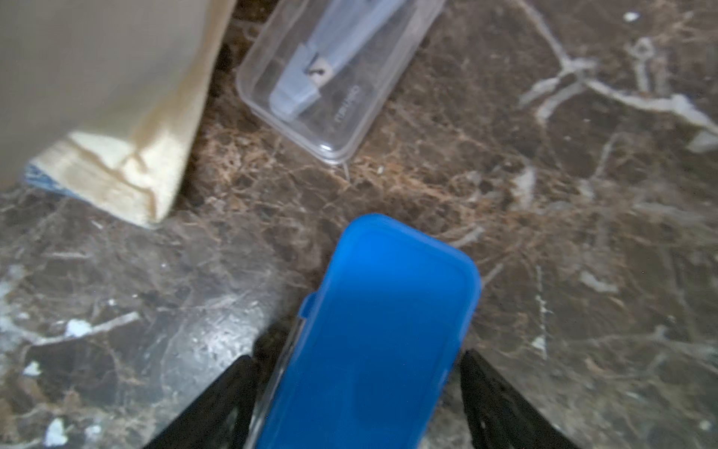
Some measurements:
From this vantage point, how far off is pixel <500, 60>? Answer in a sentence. It's about 99 millimetres away.
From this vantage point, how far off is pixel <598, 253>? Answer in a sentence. Pixel <598, 253> sits about 100 millimetres away.
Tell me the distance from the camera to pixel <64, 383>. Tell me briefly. 97 millimetres from the camera.
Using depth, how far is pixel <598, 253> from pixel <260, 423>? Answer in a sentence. The distance is about 144 millimetres.
